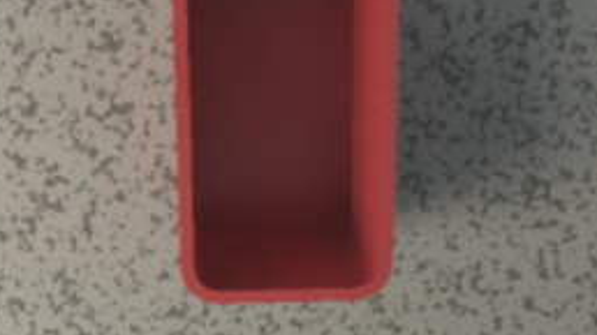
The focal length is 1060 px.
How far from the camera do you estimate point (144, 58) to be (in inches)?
13.60

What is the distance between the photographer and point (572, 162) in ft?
1.203

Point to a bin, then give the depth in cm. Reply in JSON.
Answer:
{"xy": [285, 123], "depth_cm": 35.1}

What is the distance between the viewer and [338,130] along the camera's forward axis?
0.354m

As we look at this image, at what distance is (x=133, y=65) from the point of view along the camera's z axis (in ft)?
1.134
